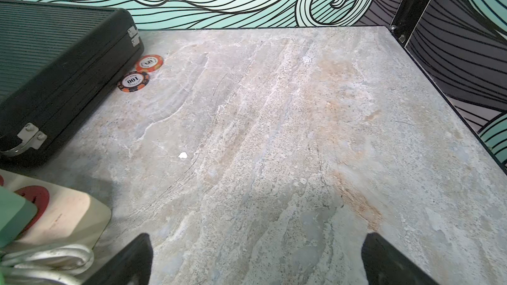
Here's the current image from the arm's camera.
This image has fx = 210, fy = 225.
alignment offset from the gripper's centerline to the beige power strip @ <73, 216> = 129 mm left and 33 mm down
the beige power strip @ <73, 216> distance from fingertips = 140 mm
